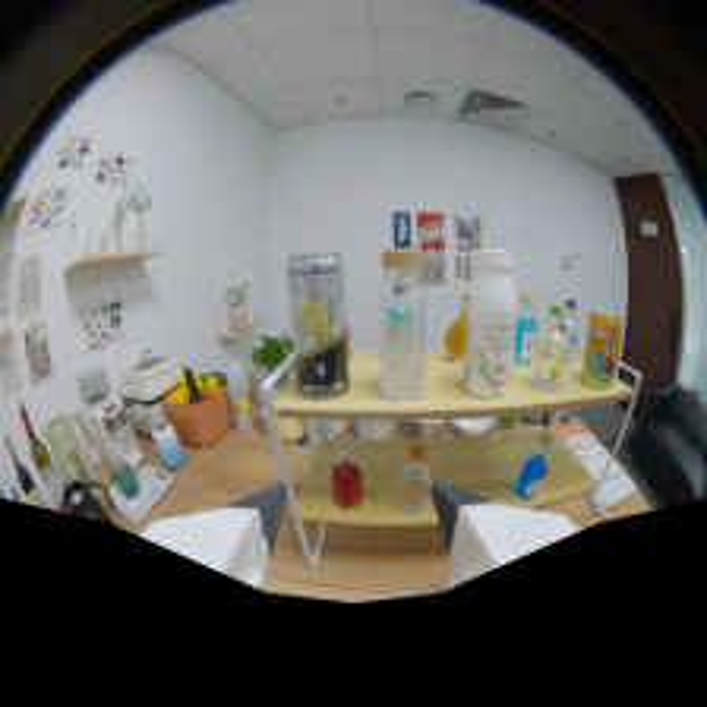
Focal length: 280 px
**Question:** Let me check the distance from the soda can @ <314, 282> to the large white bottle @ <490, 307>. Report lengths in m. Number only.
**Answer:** 0.165

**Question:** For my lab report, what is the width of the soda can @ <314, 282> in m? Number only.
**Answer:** 0.051

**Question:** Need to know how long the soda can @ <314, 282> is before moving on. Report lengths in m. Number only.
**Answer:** 0.137

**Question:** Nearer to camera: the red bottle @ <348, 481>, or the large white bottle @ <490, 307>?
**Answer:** large white bottle

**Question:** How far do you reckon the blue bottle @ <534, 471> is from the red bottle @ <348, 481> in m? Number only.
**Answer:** 0.250

